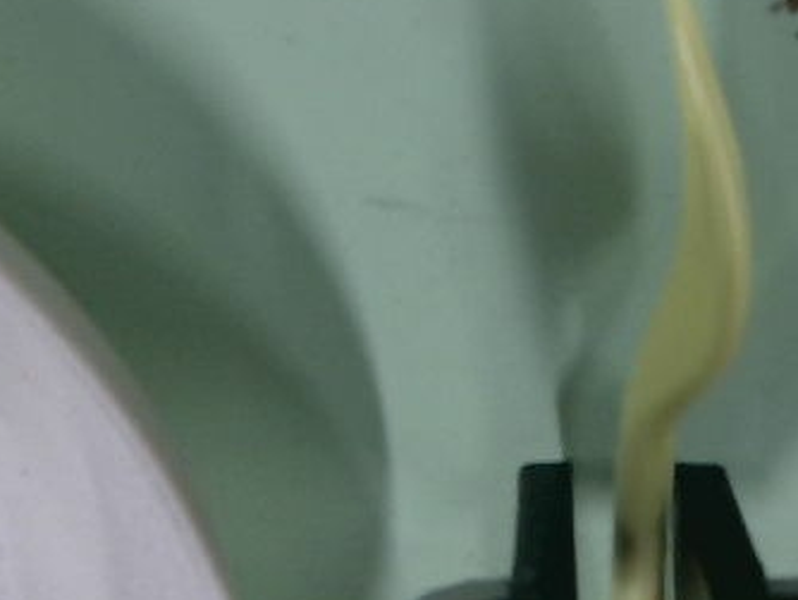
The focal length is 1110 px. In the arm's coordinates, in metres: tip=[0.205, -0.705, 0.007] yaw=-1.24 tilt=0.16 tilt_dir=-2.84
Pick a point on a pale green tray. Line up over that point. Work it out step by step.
Pale green tray: pixel (261, 3)
Going straight down, the gripper lands at: (623, 539)
Offset right in the image ≈ -0.045 m
Offset up in the image ≈ 0.079 m
Image right, in the arm's axes = (cos(yaw), sin(yaw)) = (cos(-1.24), sin(-1.24)) = (0.325, -0.946)
Image up, in the arm's axes = (-sin(yaw), cos(yaw)) = (0.946, 0.325)
Move = offset right × image right + offset up × image up = -0.045 × (0.325, -0.946) + 0.079 × (0.946, 0.325) = (0.060, 0.068) m
Target = tip + move = (0.205, -0.705) + (0.060, 0.068) = (0.265, -0.637) m
Distance to move = √(0.060² + 0.068²) = 0.091 m
Already lined up (within 0.02 m)? 0.091 ≥ 0.02, so no
